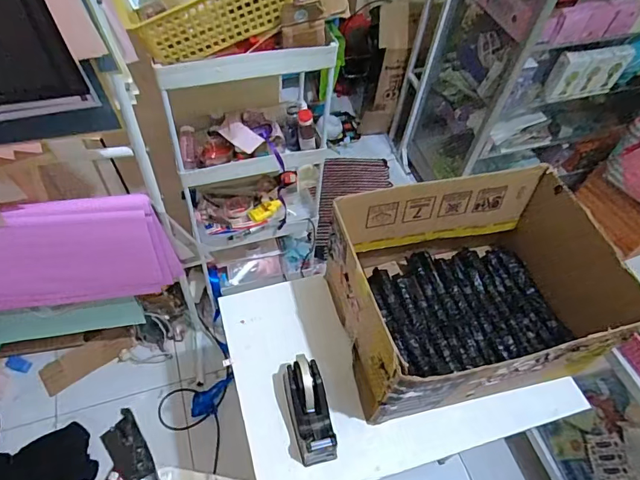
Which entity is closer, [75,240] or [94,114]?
[94,114]

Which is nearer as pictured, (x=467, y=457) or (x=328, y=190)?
(x=467, y=457)

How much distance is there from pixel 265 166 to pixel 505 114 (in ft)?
2.870

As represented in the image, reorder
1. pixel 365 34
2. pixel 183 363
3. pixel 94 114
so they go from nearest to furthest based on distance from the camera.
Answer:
pixel 94 114 → pixel 183 363 → pixel 365 34

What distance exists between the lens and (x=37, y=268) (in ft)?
3.826

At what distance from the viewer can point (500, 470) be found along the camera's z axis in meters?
1.367

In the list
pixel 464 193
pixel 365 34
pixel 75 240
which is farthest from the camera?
pixel 365 34

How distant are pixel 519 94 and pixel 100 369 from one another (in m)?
1.622

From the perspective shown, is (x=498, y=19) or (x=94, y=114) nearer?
(x=94, y=114)

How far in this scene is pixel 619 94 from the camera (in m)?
1.586

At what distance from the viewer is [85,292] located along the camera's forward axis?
1273 millimetres

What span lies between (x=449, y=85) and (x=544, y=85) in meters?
0.340

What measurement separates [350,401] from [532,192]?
507 mm

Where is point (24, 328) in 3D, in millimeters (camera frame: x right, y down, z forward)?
(-933, 281, 1371)

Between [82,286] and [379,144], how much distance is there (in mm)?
1431

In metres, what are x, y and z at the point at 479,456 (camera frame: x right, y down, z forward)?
(0.481, 0.658, 1.392)

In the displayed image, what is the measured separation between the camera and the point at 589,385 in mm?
1363

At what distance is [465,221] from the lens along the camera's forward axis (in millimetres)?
873

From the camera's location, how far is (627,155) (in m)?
1.665

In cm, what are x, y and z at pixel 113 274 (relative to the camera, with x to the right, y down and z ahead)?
(-60.7, 10.0, 129.0)

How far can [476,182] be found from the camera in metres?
0.816

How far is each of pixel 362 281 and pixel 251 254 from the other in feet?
2.506

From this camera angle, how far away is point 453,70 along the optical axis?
164.2 centimetres
